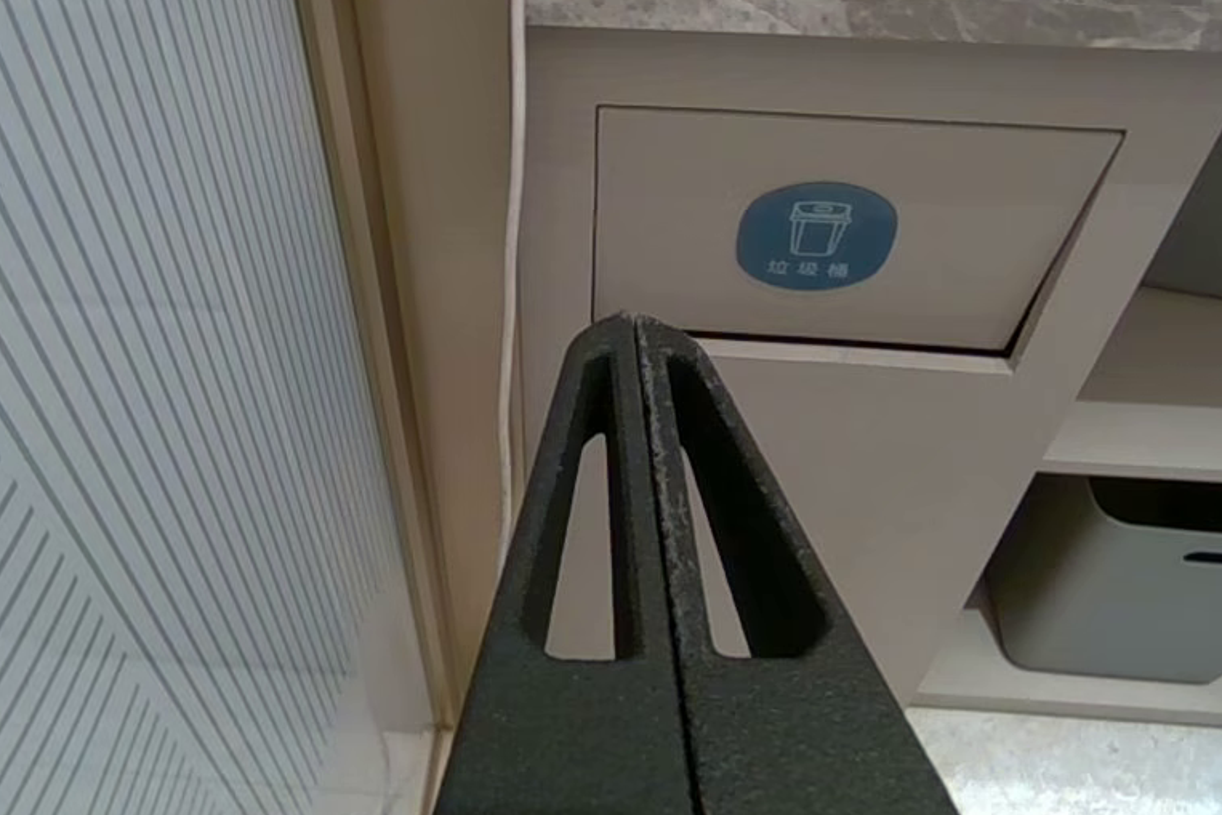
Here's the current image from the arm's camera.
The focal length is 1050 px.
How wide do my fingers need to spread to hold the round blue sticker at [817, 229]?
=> 10.1 cm
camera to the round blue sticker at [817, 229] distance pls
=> 67.8 cm
